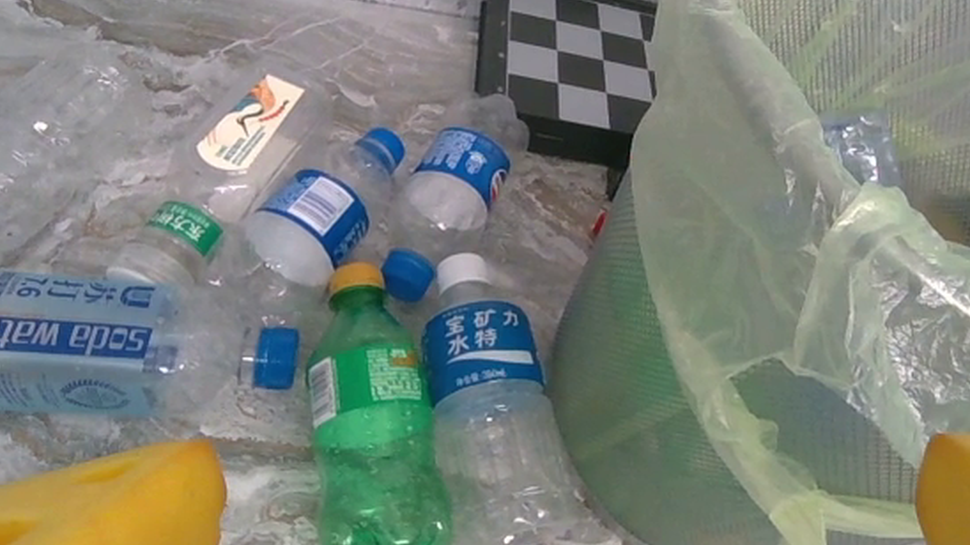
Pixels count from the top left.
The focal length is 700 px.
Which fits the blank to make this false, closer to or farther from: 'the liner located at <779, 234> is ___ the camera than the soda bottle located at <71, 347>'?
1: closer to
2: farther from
2
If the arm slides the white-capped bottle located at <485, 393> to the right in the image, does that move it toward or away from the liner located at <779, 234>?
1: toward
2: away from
1
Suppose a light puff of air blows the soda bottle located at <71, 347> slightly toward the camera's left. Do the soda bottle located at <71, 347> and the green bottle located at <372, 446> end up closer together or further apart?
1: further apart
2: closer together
1
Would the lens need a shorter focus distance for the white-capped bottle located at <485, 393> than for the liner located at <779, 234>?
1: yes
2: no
2
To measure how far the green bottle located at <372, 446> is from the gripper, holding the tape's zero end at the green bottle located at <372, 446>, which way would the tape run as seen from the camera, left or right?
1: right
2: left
1
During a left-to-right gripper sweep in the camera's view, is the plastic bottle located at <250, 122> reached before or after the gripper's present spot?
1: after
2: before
2
